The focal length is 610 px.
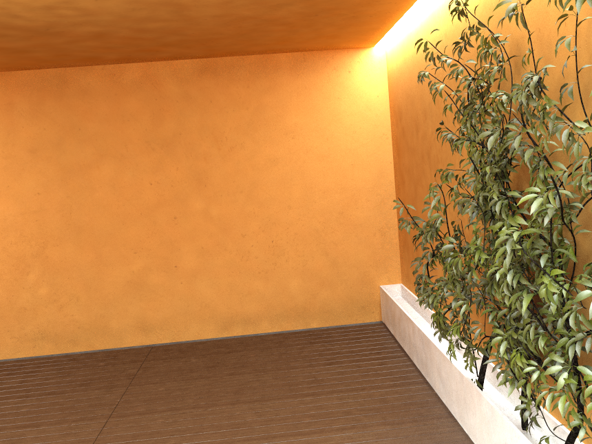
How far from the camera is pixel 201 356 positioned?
6.06 m

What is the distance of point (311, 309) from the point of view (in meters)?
6.75

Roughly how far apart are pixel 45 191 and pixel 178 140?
4.88 ft

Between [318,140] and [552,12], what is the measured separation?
12.8ft

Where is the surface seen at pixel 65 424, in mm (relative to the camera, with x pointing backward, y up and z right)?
(-4699, -1528, -1738)

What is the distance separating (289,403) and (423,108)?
2682 millimetres

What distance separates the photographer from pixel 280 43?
19.5ft

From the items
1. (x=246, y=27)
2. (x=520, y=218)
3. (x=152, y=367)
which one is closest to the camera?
(x=520, y=218)

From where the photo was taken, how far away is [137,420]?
465cm

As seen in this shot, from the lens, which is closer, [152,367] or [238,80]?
[152,367]

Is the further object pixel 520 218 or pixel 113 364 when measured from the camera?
pixel 113 364

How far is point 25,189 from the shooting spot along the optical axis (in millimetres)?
6478

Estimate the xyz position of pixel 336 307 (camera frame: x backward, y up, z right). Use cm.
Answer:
(-676, -94, 45)

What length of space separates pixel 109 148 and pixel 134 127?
35 cm

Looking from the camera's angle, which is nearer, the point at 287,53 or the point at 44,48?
the point at 44,48

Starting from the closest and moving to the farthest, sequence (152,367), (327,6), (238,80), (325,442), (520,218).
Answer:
(520,218) < (325,442) < (327,6) < (152,367) < (238,80)

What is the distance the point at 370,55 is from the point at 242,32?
1.75 metres

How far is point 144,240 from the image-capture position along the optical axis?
6.59m

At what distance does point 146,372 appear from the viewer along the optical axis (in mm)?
5750

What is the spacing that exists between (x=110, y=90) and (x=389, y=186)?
10.3 feet

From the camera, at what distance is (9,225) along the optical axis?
21.3 ft

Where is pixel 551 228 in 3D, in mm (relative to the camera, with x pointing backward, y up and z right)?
(-2379, -25, 1007)

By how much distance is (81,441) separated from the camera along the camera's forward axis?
14.3 ft
